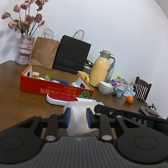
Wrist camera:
Test: the white bowl at (105, 88) width greater than 10 inches?
A: Yes B: No
B: No
Which is at less depth: the white bowl at (105, 88) or the red cardboard box at (56, 89)?
A: the white bowl B: the red cardboard box
B: the red cardboard box
